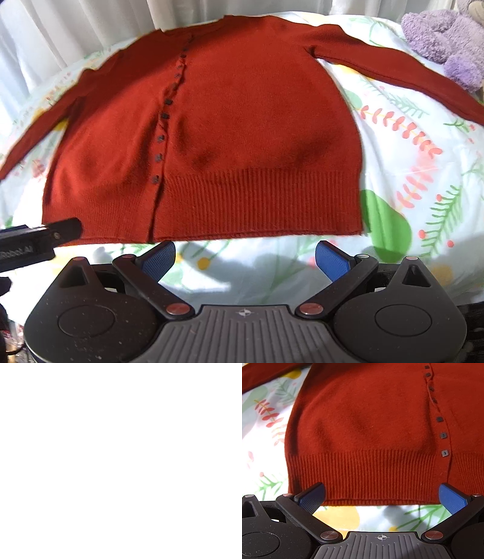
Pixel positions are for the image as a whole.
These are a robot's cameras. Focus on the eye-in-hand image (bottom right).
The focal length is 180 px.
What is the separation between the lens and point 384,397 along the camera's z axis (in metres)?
0.278

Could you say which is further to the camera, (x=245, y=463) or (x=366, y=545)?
(x=245, y=463)

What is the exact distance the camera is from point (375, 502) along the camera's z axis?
21.3 centimetres

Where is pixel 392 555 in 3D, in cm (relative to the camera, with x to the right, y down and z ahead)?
(0.9, 3.3, 5.4)

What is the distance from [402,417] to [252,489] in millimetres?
253

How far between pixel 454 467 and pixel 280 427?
274 mm

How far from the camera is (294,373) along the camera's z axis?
32.9 centimetres

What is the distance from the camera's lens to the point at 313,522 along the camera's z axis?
7.5 centimetres

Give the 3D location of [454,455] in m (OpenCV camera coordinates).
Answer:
(0.127, -0.005, 0.224)

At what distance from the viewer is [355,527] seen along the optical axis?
0.669 feet

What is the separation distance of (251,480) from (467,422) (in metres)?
0.354

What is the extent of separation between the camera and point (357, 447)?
24.0cm

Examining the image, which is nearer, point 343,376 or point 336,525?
point 336,525

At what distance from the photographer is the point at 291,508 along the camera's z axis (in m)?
0.085

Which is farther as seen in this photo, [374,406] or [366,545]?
[374,406]

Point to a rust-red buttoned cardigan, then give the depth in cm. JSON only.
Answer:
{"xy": [381, 408], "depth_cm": 26.8}

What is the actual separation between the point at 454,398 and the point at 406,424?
0.387 feet

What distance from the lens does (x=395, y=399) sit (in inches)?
10.81
